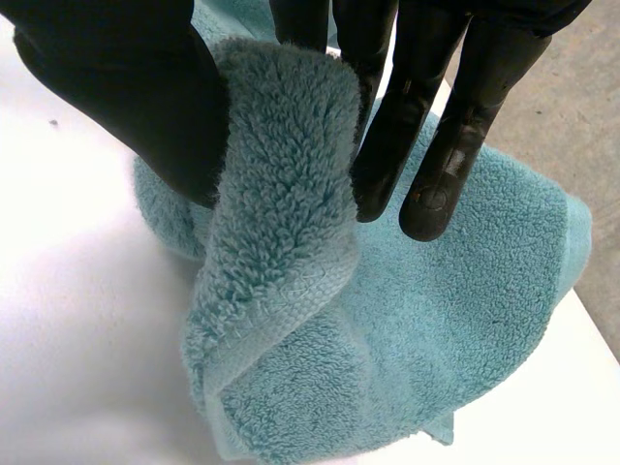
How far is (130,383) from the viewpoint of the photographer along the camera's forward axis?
0.146m

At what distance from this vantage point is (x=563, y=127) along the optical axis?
627mm

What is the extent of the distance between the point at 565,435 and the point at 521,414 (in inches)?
2.77

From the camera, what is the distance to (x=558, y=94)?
2.095ft

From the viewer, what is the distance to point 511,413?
1.074ft

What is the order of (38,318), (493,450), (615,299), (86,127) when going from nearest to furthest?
(38,318) < (86,127) < (493,450) < (615,299)

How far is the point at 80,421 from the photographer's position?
132 millimetres

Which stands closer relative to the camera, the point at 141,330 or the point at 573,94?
the point at 141,330

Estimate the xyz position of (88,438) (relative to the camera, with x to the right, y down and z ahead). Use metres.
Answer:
(-0.075, 0.072, 0.131)

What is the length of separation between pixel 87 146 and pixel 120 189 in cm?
2.7

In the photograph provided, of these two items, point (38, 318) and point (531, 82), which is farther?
point (531, 82)

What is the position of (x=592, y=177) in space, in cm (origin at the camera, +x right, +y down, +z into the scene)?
(44.4, -8.0, 58.7)

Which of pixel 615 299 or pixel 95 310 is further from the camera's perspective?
pixel 615 299

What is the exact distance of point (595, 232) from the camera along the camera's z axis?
1.884ft

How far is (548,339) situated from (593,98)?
0.407m

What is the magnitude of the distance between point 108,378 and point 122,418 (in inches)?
0.61

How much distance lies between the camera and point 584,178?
595 mm

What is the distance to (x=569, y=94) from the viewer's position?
2.056 feet

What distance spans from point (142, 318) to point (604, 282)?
64.7cm

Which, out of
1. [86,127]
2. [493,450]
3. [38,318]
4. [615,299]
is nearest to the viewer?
[38,318]

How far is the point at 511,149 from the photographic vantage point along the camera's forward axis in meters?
0.689

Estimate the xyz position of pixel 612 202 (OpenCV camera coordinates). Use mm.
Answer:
(456, -39, 563)

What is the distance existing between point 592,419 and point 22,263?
0.533m
